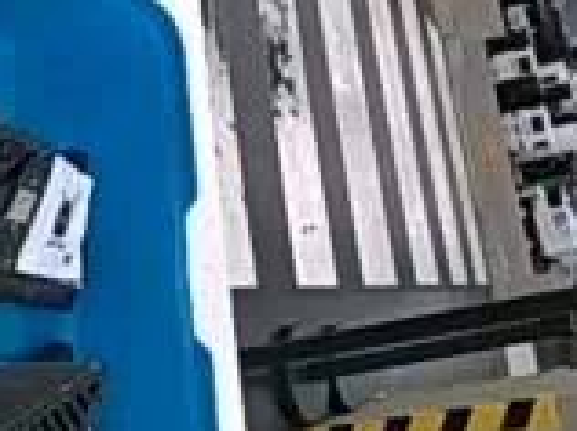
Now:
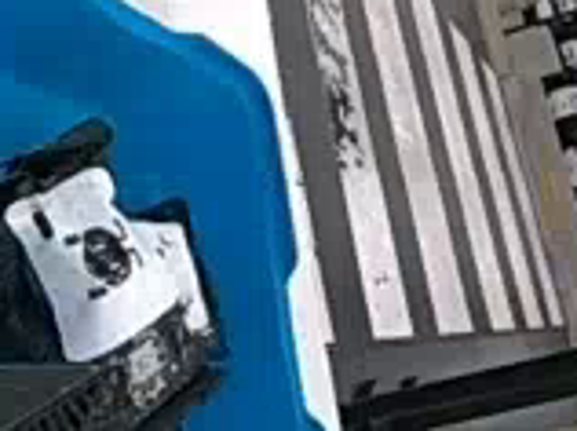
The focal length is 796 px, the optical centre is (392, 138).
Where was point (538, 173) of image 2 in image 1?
[474, 134]
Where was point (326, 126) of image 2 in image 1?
[264, 72]
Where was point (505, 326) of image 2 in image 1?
[430, 282]
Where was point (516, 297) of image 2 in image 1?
[443, 254]
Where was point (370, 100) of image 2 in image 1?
[310, 49]
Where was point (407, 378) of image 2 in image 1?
[327, 324]
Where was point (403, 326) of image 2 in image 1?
[327, 276]
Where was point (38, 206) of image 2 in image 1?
moved
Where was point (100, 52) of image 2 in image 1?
out of view
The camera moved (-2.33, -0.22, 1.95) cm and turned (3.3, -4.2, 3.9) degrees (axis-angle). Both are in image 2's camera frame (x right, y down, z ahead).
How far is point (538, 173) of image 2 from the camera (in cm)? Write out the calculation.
In image 1: (474, 134)
Lens distortion: small
With the camera's turn undone = (474, 134) rotated by (-3.3, 4.2, -3.9) degrees = (535, 172)
Parallax in x = 535 - 538 = -3 px, too small to triangulate
Estimated depth ≈ 741.4 cm
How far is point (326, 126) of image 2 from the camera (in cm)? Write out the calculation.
In image 1: (264, 72)
Lens distortion: small
With the camera's turn undone = (264, 72) rotated by (-3.3, 4.2, -3.9) degrees = (321, 125)
Parallax in x = 321 - 326 = -5 px, too small to triangulate
Estimated depth ≈ 286.4 cm
